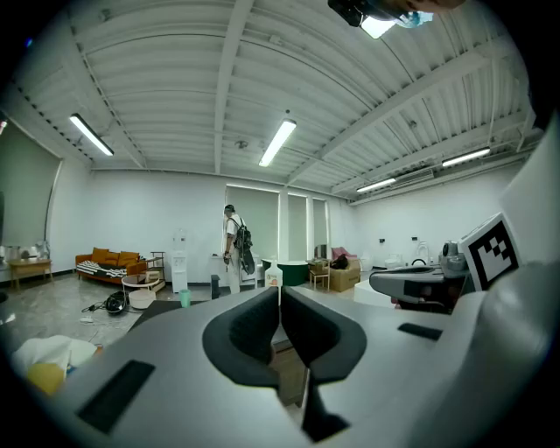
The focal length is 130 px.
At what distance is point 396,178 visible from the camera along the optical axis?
9.780ft

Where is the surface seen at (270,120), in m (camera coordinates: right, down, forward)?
(-0.134, -1.657, 1.860)

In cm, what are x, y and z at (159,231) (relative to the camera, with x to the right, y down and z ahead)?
(-290.1, 24.1, 259.1)

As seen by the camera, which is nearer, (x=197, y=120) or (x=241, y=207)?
(x=197, y=120)

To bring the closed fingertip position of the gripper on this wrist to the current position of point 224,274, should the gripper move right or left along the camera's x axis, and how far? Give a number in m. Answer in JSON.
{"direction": "left", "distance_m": 1.183}

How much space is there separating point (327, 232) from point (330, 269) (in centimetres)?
207.6

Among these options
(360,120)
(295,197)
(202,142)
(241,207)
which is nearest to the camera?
(360,120)

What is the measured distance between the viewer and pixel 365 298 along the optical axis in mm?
1415

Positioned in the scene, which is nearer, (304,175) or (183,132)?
(183,132)

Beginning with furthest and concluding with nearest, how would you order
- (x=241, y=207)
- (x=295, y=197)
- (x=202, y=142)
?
(x=295, y=197) > (x=241, y=207) > (x=202, y=142)

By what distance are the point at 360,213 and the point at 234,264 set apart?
5314 millimetres

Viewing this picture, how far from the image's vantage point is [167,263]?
258.3cm

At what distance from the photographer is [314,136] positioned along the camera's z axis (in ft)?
7.352

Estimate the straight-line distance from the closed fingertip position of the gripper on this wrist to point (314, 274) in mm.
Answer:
3313

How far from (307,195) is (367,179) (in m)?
2.016

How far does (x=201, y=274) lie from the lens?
289.7cm

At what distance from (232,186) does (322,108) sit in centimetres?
292.1

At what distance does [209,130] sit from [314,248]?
4.338 meters

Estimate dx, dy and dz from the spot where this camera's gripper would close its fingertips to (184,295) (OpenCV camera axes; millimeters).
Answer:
(-580, 393, 531)

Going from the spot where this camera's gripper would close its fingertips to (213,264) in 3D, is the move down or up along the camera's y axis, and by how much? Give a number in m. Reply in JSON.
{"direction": "down", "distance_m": 0.858}

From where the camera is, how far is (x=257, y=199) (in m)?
3.917

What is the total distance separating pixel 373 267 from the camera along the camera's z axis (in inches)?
177.39

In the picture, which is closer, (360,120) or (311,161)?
(360,120)

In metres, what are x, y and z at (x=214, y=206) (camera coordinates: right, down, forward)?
(-1.688, -0.410, 3.287)

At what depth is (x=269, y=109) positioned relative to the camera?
5.429 ft

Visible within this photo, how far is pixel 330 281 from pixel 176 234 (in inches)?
146.21

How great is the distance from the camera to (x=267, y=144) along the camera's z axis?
217.6 cm
